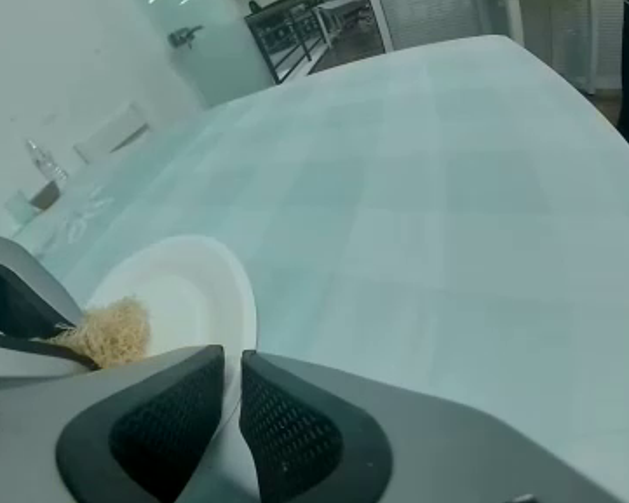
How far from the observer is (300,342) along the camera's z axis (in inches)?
4.46

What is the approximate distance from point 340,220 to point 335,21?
474.6cm

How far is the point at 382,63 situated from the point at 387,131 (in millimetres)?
178

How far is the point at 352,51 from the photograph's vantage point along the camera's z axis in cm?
297.0

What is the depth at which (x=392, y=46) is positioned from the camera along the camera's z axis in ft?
4.597

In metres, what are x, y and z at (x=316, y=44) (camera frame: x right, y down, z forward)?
(0.206, -3.097, 3.345)

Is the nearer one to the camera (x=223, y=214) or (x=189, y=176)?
(x=223, y=214)

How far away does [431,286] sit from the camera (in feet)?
0.369

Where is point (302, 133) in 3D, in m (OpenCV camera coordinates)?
(-0.008, -0.112, 0.237)

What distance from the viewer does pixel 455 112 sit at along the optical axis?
0.182 metres

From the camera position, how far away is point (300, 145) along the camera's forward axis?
0.729 ft

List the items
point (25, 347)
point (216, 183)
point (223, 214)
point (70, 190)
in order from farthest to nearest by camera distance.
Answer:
point (70, 190)
point (216, 183)
point (223, 214)
point (25, 347)

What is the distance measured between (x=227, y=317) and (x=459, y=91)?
248 millimetres

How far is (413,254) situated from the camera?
0.124 meters

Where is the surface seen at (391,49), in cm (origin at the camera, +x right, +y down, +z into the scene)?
(56.0, -123.0, 141.9)

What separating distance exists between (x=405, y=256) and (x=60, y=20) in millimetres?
1287

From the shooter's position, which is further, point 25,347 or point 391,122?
point 391,122

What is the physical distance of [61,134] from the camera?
565 millimetres

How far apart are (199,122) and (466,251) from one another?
44.8 centimetres

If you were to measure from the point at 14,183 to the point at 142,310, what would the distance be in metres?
0.887

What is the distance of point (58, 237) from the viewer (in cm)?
29.3

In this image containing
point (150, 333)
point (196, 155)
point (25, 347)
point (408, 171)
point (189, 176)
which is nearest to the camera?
point (25, 347)

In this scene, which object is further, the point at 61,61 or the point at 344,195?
the point at 61,61
